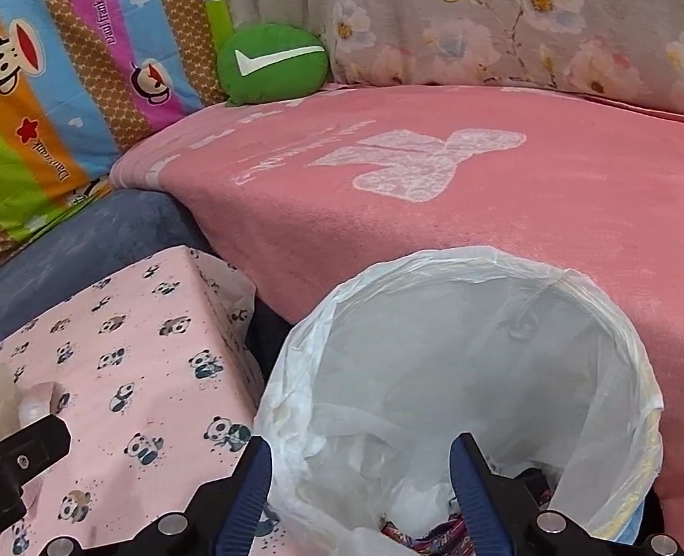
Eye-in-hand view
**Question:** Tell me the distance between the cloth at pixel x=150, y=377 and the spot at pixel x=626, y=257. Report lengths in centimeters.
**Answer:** About 41.9 cm.

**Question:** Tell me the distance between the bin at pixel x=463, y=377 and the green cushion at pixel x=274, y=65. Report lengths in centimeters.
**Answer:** About 113.2 cm.

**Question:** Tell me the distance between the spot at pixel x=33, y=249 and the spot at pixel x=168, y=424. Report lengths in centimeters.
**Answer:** About 91.1 cm.

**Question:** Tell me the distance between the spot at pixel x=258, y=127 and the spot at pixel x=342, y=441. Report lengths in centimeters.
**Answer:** About 73.1 cm.

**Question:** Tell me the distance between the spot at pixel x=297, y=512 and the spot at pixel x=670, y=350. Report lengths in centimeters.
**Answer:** About 27.2 cm.

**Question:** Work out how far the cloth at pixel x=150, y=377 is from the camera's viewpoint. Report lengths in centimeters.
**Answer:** About 32.0 cm.

